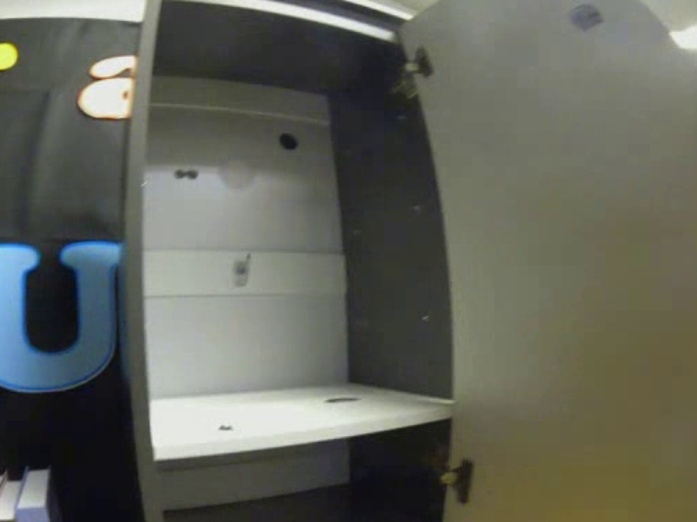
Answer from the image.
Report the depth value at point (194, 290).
638 millimeters
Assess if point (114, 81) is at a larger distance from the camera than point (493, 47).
yes
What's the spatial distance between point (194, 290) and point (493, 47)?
568 millimeters
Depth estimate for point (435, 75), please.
545 millimeters
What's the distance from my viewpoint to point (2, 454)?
512 millimeters
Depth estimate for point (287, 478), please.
618 millimeters
